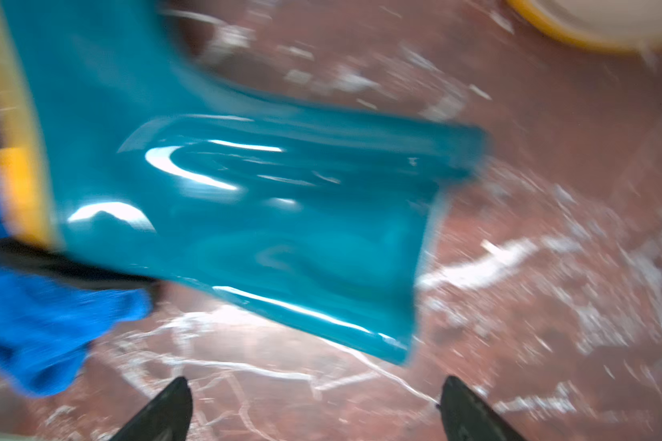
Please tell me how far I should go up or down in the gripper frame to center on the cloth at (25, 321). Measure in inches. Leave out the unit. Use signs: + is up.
-1.9

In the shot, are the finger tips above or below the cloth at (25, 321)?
below

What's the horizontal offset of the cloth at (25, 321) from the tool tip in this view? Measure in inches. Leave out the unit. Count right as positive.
-8.2

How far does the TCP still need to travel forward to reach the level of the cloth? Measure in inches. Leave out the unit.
3.3

